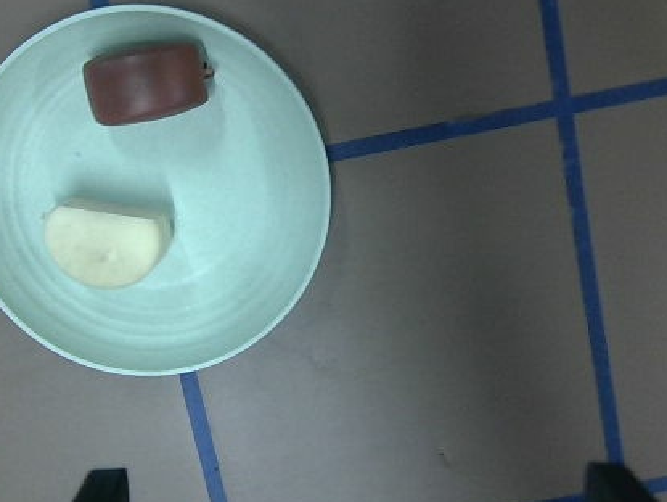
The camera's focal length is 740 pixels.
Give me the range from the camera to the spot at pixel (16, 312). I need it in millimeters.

402 millimeters

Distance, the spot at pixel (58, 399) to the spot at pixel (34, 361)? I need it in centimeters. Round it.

3 centimeters

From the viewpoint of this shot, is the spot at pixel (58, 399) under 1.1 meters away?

Yes

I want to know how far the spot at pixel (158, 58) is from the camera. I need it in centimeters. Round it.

36 centimeters

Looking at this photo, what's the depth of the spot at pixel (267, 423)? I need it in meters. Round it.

0.45 meters

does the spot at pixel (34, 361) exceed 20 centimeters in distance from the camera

Yes

